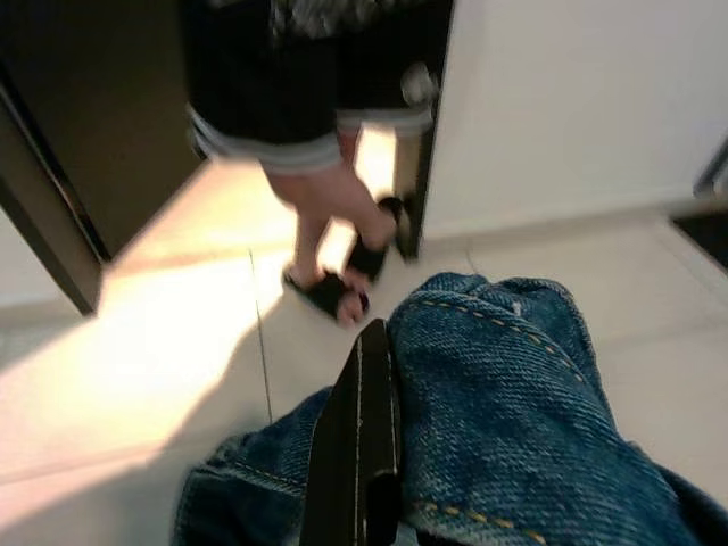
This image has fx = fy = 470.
Query: Is the point at (190, 353) more remote from the camera than the jeans at (512, 421)? Reply YES or NO.
Result: YES
Query: Is the point at (524, 421) more remote from the camera than the point at (284, 181)? Reply YES or NO.
Result: NO
Query: Is the point at (629, 511) more remote from the camera than the point at (223, 369)? Reply YES or NO.
Result: NO
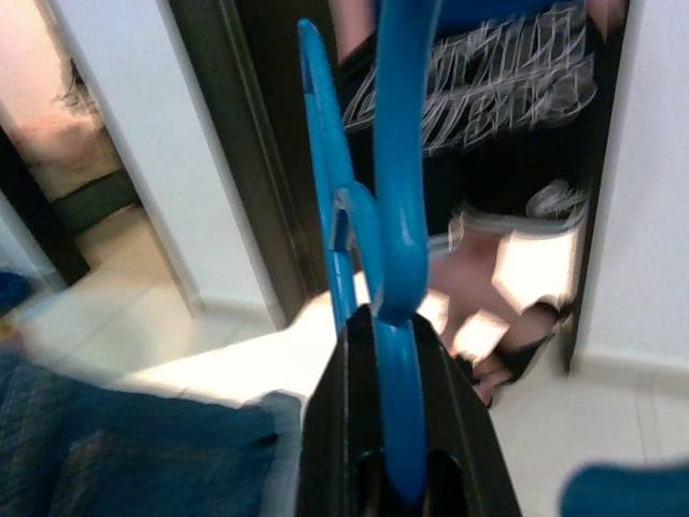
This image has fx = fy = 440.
Query: Is the point at (463, 201) more remote from the camera than the point at (495, 379)? Reply YES or NO.
Result: NO
Query: Is the point at (605, 260) more remote from the camera than the point at (620, 16)? Reply YES or NO.
Result: YES
Query: Is the point at (629, 304) more remote from the camera than the point at (333, 287)? Reply YES or NO.
Result: YES
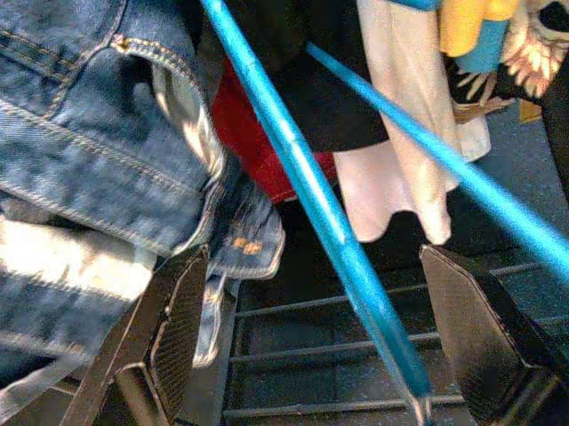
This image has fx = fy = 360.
Query: Is the point at (230, 362) more remote from the camera than the point at (530, 354)? Reply YES or NO.
Result: YES
Query: Is the point at (224, 390) more remote from the camera than the point at (88, 405)? Reply YES or NO.
Result: YES
